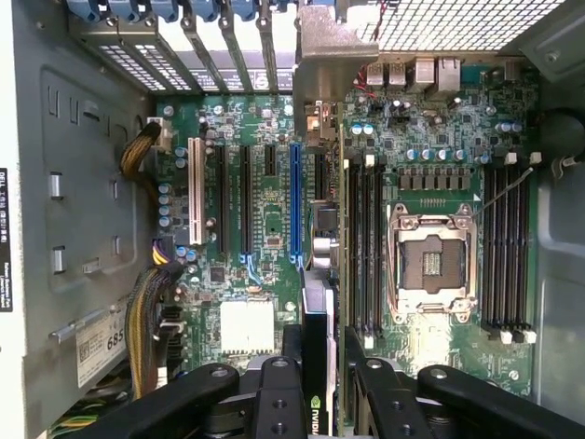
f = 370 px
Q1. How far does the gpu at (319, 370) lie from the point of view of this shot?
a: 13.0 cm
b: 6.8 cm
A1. a

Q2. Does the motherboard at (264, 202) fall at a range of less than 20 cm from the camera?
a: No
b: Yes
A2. a

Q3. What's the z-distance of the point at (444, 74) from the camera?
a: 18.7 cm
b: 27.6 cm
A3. b

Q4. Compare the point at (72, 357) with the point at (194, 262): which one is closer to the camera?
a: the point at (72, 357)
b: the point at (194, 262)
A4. a

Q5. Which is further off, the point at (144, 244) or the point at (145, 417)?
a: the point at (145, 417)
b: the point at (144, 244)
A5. b

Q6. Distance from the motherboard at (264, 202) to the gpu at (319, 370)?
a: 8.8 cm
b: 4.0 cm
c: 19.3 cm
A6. c

